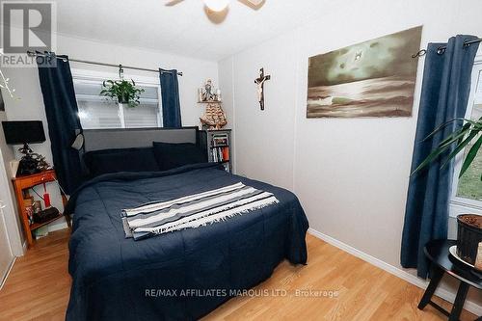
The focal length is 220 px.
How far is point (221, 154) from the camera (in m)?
3.506
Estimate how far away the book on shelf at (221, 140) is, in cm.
348.9
